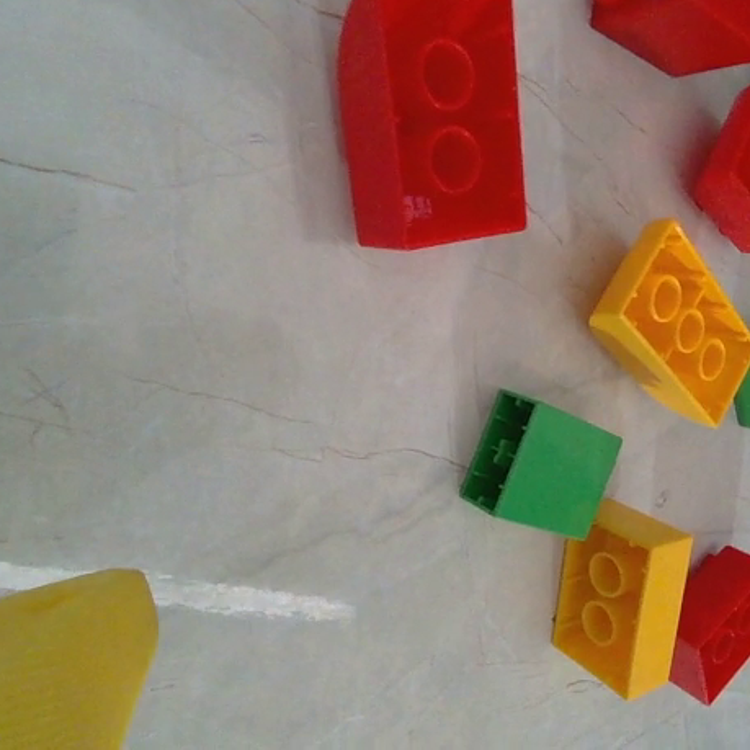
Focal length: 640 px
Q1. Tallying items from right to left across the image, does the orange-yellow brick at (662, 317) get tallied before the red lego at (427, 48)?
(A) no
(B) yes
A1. B

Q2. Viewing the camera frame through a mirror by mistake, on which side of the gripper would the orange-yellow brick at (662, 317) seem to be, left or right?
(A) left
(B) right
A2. A

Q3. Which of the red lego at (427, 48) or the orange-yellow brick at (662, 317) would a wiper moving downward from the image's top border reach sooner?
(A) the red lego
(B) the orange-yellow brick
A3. A

